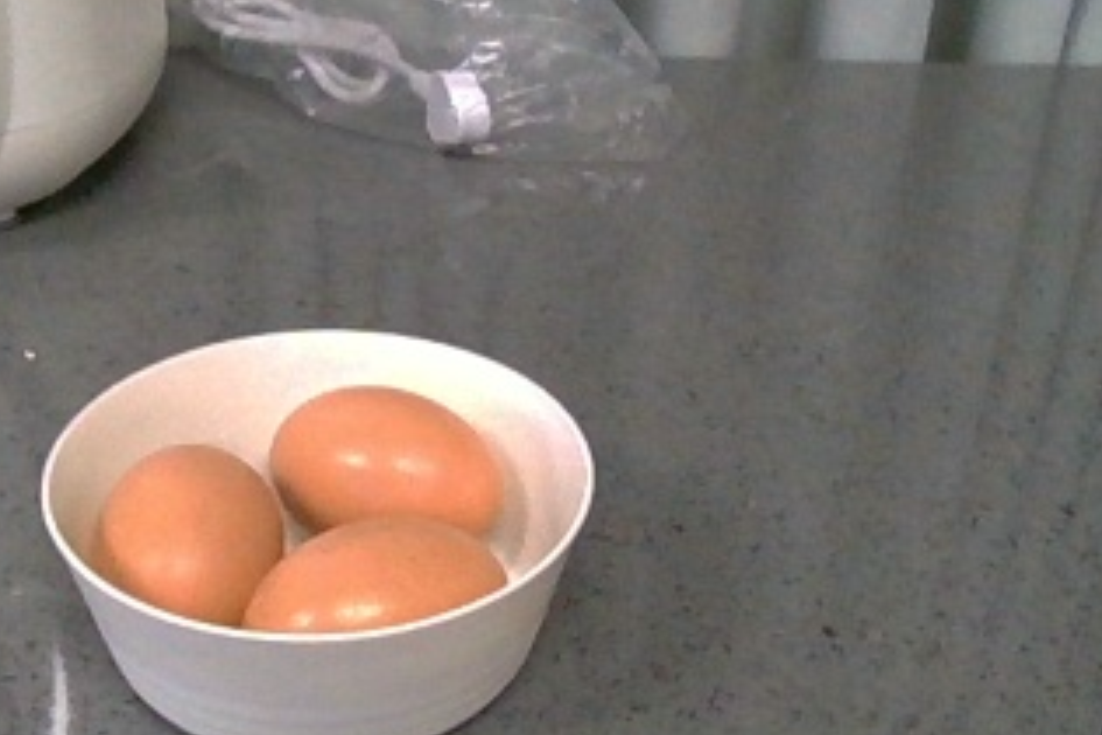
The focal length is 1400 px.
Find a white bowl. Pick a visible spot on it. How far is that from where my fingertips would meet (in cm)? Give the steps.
Where the fingertips would meet: pixel (504, 715), depth ≈ 10.0 cm
White bowl: pixel (379, 691), depth ≈ 26.8 cm
Forward = object depth - fingertip depth = 26.8 - 10.0 = 16.8 cm
Right of the fingertips ≈ -1.1 cm
Down from the fingertips ≈ 3.3 cm
Distance = √(forward² + right² + down²) = √(16.8² + (-1.1)² + 3.3²) = 17.2 cm
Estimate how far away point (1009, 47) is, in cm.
71.9
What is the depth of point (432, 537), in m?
0.287
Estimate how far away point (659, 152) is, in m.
0.602
